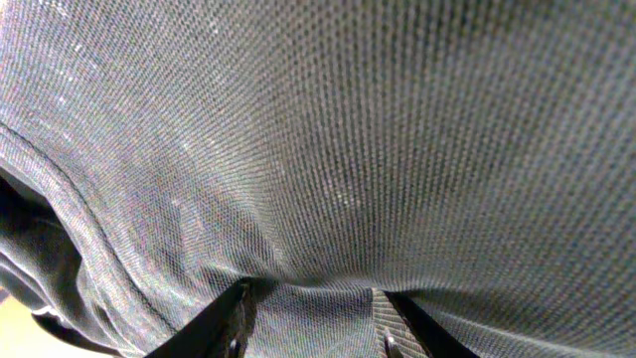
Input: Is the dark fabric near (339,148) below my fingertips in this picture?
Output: no
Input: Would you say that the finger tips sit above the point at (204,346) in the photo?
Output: yes
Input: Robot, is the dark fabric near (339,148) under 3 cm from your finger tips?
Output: no
